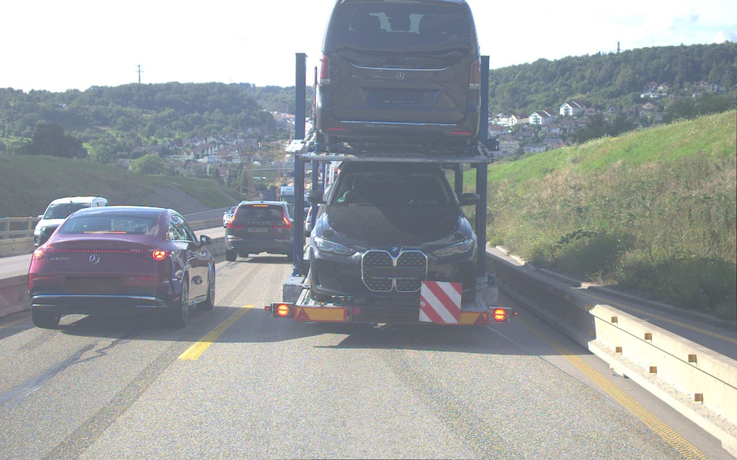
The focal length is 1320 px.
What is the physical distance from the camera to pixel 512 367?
40.9 feet

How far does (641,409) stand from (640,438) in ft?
3.97

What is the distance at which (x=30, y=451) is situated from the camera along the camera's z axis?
800 cm

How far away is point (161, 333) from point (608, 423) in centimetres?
735

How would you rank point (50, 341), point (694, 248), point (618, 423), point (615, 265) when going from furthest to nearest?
point (615, 265) > point (694, 248) > point (50, 341) > point (618, 423)

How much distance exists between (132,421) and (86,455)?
1.19 m

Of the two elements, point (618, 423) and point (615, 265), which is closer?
point (618, 423)

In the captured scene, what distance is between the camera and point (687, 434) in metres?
8.85

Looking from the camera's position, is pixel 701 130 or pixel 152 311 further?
pixel 701 130

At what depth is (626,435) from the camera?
8746 millimetres

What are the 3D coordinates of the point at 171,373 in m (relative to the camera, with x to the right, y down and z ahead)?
(-1.76, 1.32, 11.83)

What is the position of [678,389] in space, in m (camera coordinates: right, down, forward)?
(2.37, 1.23, 9.97)

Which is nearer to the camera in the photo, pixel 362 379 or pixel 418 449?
pixel 418 449

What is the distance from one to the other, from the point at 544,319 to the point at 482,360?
15.0 ft

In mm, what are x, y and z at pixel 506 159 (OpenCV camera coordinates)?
(1545, -721, 14514)

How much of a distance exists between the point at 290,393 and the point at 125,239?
4.75 m

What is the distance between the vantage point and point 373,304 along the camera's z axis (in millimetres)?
15271

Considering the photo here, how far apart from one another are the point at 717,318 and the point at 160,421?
9.72 metres

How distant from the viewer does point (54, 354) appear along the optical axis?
43.3 ft

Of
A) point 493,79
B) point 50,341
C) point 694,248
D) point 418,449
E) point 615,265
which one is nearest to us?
point 418,449

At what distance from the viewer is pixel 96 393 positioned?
34.7 feet

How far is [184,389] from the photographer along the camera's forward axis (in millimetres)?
10741

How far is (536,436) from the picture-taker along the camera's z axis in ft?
28.7
